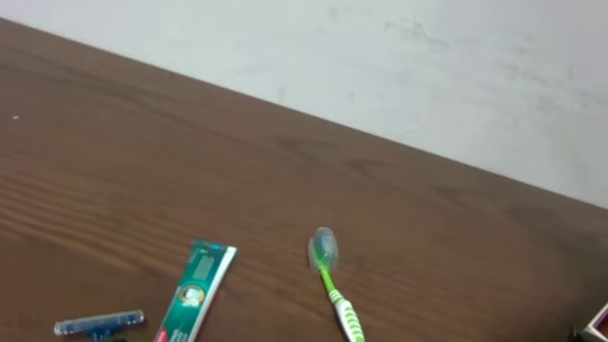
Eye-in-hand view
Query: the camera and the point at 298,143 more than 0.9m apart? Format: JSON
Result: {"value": false}
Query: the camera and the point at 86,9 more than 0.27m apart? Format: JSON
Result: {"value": true}
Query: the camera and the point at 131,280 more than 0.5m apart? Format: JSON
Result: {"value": false}
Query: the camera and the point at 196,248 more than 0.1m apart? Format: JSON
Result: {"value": true}
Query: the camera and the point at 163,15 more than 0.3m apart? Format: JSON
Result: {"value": true}
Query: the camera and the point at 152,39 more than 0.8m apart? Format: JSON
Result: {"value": false}
